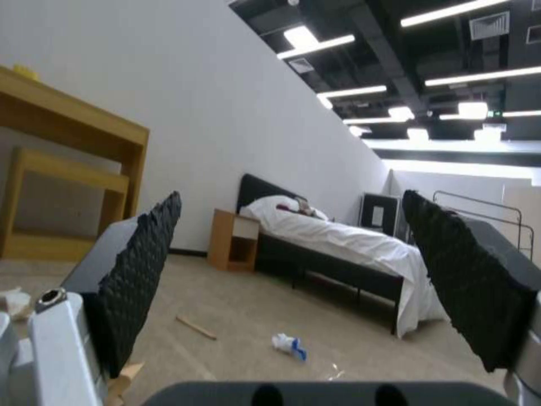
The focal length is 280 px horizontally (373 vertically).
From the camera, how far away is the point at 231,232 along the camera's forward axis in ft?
8.474

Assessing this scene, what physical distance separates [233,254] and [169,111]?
1191mm

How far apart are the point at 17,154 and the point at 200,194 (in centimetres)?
149.8

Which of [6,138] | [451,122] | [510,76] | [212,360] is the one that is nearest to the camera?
[212,360]

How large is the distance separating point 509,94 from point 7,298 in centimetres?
786.7

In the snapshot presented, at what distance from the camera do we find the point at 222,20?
291.2 centimetres

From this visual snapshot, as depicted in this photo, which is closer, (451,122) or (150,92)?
(150,92)

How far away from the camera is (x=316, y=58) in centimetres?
648.6

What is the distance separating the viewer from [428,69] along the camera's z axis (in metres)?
5.922

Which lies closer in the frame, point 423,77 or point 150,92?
point 150,92

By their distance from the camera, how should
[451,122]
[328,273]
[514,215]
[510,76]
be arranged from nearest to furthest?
[328,273], [514,215], [510,76], [451,122]

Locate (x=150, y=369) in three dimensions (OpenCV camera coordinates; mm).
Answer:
(-400, 416, 897)

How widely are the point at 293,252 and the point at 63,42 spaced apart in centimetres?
221.3

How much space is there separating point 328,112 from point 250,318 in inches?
137.42

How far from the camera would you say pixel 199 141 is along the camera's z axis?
281.9 centimetres

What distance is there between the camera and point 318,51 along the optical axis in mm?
6213

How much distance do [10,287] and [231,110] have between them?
2258 millimetres

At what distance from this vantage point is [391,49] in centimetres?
529.8

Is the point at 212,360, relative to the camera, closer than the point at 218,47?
Yes

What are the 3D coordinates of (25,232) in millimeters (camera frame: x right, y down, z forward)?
(-1488, 144, 1637)

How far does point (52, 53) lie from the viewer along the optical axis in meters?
1.911

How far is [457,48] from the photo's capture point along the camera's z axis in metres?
5.509

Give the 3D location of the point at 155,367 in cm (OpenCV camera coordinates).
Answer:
(-38.9, 41.9, 91.0)
